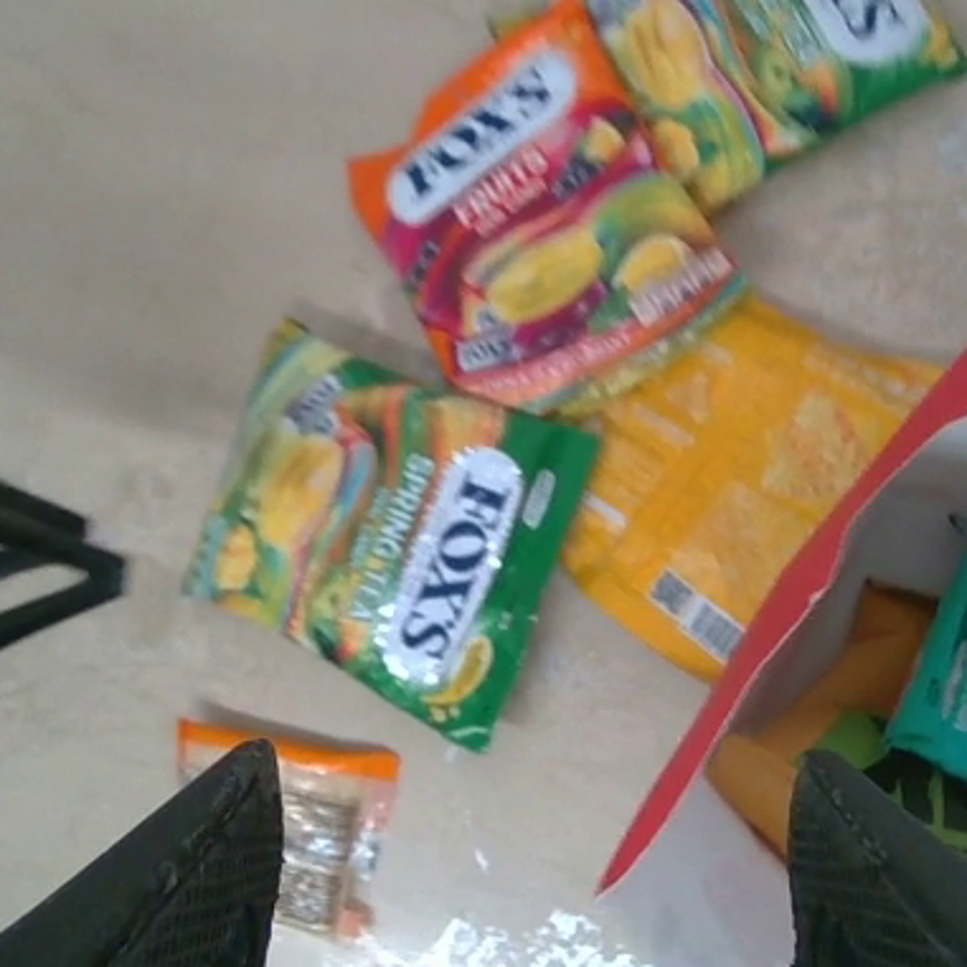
If someone pokes the left side of the green packet @ (387,524) from the camera's perspective, does it slide closer or farther with respect to the orange-yellow packet @ (562,265)?
Answer: Closer.
Seen from the camera, does reaching the green packet @ (387,524) from its right put the hand between the orange-yellow packet @ (562,265) and the green packet @ (387,524)?
Answer: Yes.
